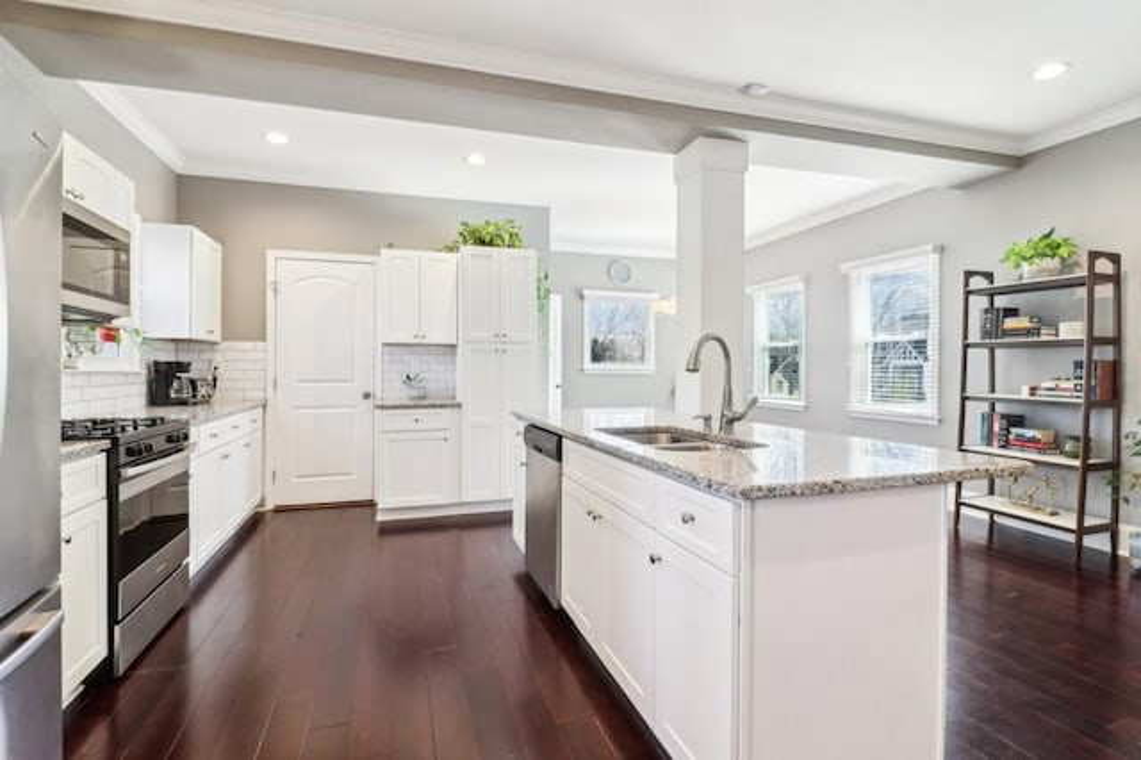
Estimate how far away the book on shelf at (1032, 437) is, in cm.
388.1
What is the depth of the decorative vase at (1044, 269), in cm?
375.8
